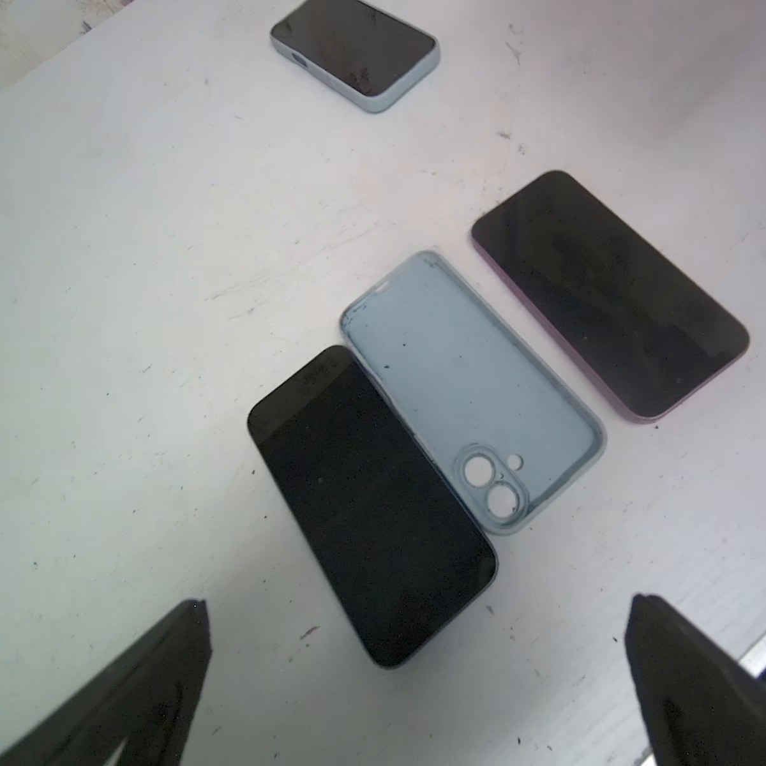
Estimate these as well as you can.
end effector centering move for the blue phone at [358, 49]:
4.3 centimeters left, 15.1 centimeters up
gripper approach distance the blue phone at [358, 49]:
34.6 centimeters
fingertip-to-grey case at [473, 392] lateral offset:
3.1 centimeters right
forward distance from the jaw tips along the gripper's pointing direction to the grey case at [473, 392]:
14.3 centimeters
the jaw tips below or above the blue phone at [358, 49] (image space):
below
